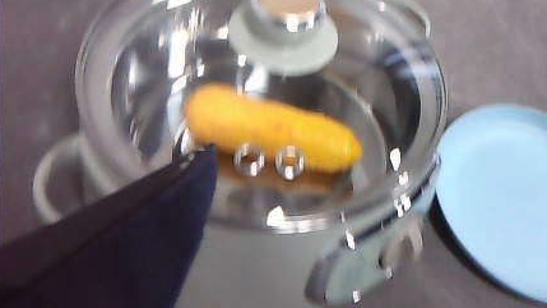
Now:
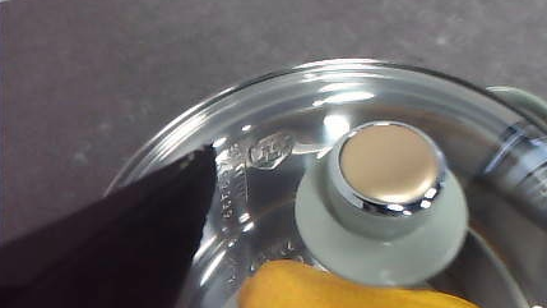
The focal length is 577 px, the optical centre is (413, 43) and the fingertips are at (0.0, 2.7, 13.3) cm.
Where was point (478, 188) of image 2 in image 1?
[356, 57]
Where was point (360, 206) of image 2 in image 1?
[269, 23]
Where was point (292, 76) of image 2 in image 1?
out of view
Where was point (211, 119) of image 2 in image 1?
out of view
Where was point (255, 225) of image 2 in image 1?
[206, 70]
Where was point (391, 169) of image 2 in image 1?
[290, 3]
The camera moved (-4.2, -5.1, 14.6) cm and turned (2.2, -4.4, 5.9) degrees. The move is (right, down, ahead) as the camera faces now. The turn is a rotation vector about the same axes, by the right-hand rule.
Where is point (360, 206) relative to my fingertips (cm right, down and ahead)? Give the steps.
In image 1: (269, 23)
Lens distortion: small
Without the rotation = (269, 23) rotated by (-2.2, 4.4, -5.9) degrees = (315, 58)
Disparity in y = 58 - 206 = -148 px
Pixels from centre = 58 - 43 = 15 px
Depth = (focal length × move down - pixels from centre × move ahead) / disparity = (577 × (-5.1) - 15 × 14.6) / (-148) = (-2942.7 - 219) / (-148) = -3161.7 / (-148) = 21.4 cm
Right of the camera = (x - centre x) × depth / focal length = (360 - 413) × 21.4 / 577 = -2.0 cm
Down from the camera = (y - centre y) × depth / focal length = (206 - 43) × 21.4 / 577 = 6.0 cm
Offset = (right, down, depth) - fingertips = (-2.0, 6.0, 21.4) - (0.0, 2.7, 13.3) = (-2.0, 3.3, 8.1) cm
Between the fingers? no
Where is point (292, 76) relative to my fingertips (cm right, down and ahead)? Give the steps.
In image 1: out of view, so can't triangulate
Depth ≈ 33.0 cm
Right of the camera = (x - centre x) × depth / focal length = (292 - 413) × 33.0 / 577 = -6.9 cm
Down from the camera = (y - centre y) × depth / focal length = (76 - 43) × 33.0 / 577 = 1.9 cm
Offset = (right, down, depth) - fingertips = (-6.9, 1.9, 33.0) - (0.0, 2.7, 13.3) = (-6.9, -0.8, 19.7) cm
Between the fingers? no
